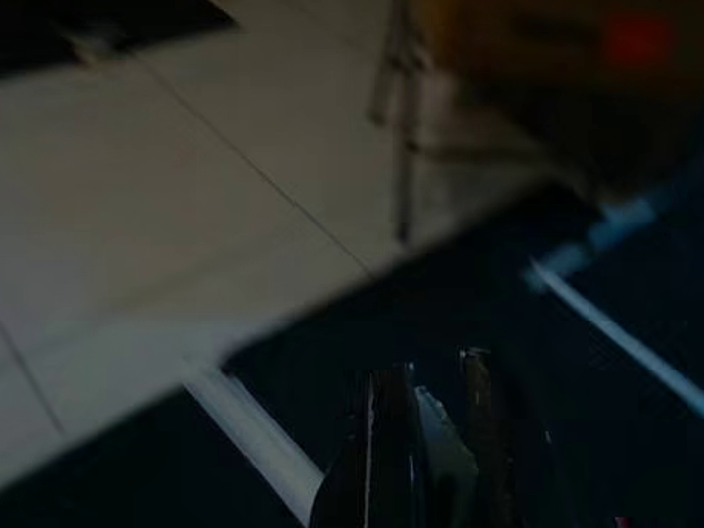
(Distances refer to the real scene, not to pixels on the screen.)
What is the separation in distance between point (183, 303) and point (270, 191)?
327mm

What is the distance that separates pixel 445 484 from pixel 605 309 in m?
1.119

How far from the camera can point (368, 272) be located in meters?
1.104

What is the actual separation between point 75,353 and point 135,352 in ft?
0.272

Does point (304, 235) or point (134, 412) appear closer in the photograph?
point (134, 412)

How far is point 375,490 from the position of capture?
74 mm

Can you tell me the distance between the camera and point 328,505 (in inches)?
2.93

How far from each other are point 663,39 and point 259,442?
0.796 metres

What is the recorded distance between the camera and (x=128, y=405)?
873 mm

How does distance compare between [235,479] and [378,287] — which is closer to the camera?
[235,479]

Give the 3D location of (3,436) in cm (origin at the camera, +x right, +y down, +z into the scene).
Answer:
(-46.2, 23.0, 84.9)

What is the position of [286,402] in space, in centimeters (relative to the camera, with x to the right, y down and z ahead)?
(-9.3, 19.8, 88.8)

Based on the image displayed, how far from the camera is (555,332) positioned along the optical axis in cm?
104.6

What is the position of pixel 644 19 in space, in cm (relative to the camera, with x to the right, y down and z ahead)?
(40.5, -33.8, 84.5)

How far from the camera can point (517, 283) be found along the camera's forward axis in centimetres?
112.3

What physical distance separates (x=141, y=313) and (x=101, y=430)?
0.207 metres

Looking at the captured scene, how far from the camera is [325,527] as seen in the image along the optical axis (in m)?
0.071

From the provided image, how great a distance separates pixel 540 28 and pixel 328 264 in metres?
0.514

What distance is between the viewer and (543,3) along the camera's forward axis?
832mm

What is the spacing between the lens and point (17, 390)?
890 millimetres
